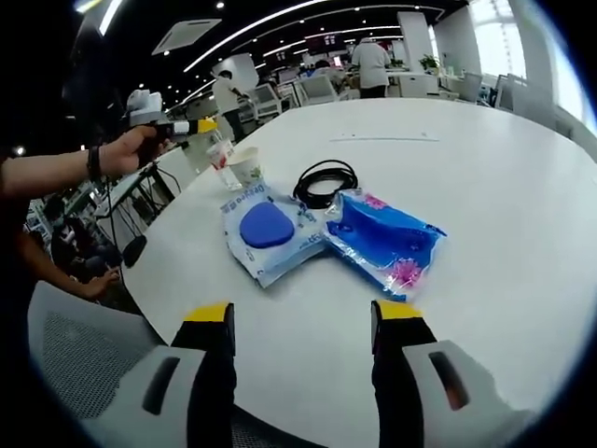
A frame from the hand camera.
closest to cam between the blue pack at <384, 242> and the paper cup at <243, 162>? -> The blue pack
width of the paper cup at <243, 162> (cm)? -> 5.5 cm
